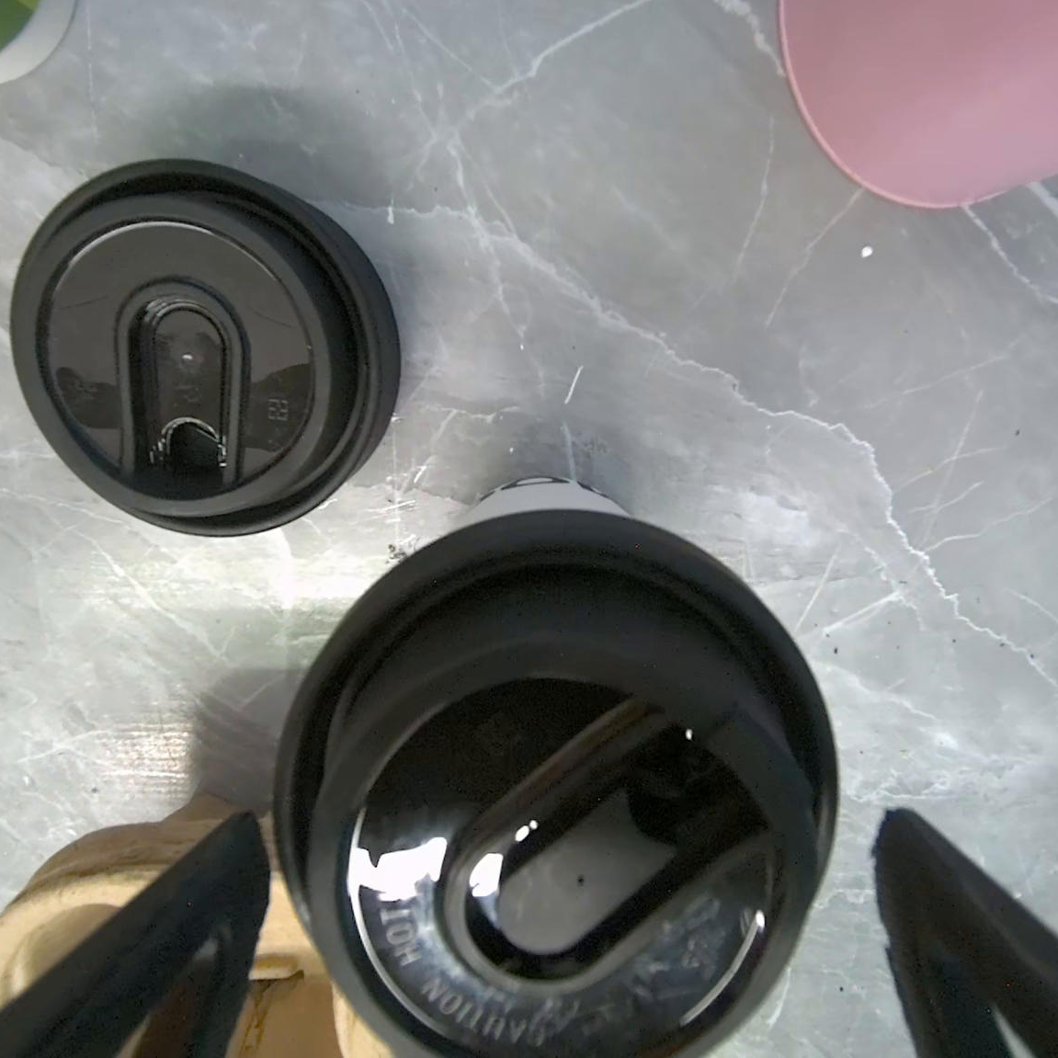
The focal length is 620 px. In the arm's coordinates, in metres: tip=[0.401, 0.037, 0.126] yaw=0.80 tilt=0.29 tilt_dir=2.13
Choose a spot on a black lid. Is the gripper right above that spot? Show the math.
Black lid: pixel (201, 316)
Where the gripper would land: (576, 846)
Gap right in the image ≈ -0.086 m
Gap up in the image ≈ 0.078 m
Image right, in the arm's axes = (cos(yaw), sin(yaw)) = (cos(0.80), sin(0.80)) = (0.697, 0.717)
Image up, in the arm's axes = (-sin(yaw), cos(yaw)) = (-0.717, 0.697)
Move = gap right * image right + gap up * image up = -0.086 * (0.697, 0.717) + 0.078 * (-0.717, 0.697) = (-0.116, -0.007) m
Goal = tip + move = (0.401, 0.037) + (-0.116, -0.007) = (0.285, 0.030) m
Distance to move = sqrt((-0.116)^2 + (-0.007)^2) = 0.116 m
Lined up (within 0.02 m)? 0.116 >= 0.02, so no
